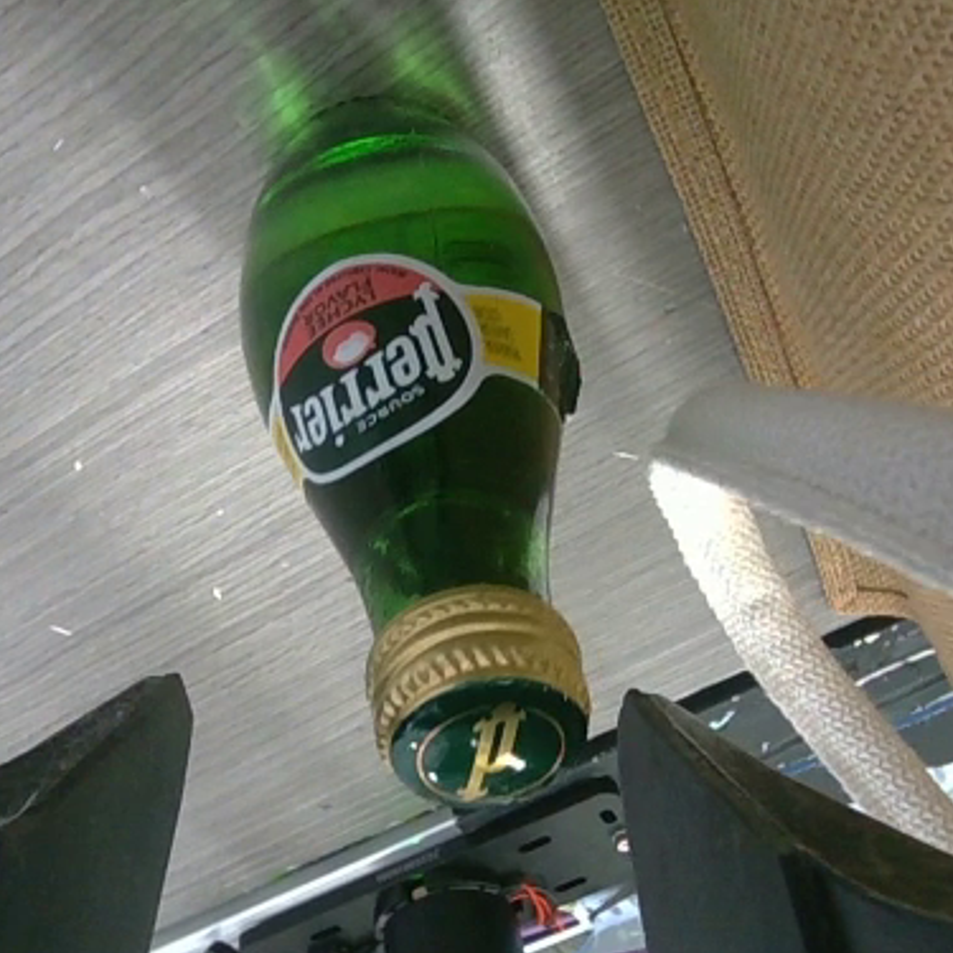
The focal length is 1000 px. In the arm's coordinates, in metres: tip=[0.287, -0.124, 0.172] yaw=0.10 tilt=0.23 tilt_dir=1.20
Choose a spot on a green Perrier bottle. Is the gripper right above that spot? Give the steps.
Green Perrier bottle: at (415, 390)
Spot straight below the gripper: (344, 279)
Error right in the picture: about 0.004 m
Error up in the picture: about 0.035 m (measured in the arm's xy plane; from this camera angle, the point appears below the landing spot)
Picture right, in the arm's axes = (cos(yaw), sin(yaw)) = (cos(0.10), sin(0.10)) = (0.995, 0.100)
Picture up, in the arm's axes = (-sin(yaw), cos(yaw)) = (-0.100, 0.995)
Move = error right * picture right + error up * picture up = 0.004 * (0.995, 0.100) + 0.035 * (-0.100, 0.995) = (0.000, 0.035) m
Goal = tip + move = (0.287, -0.124) + (0.000, 0.035) = (0.287, -0.089) m
Distance to move = sqrt(0.000^2 + 0.035^2) = 0.035 m
Lined up (within 0.02 m)? 0.035 >= 0.02, so no
